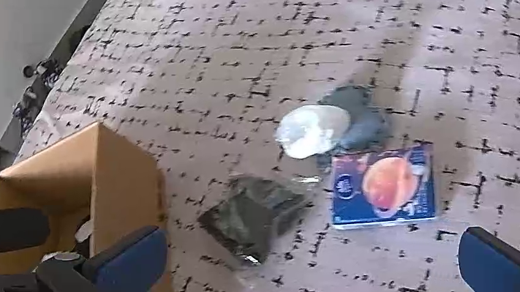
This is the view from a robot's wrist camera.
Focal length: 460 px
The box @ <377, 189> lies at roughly 30.6 cm from the camera.
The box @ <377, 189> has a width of 6.9 cm.
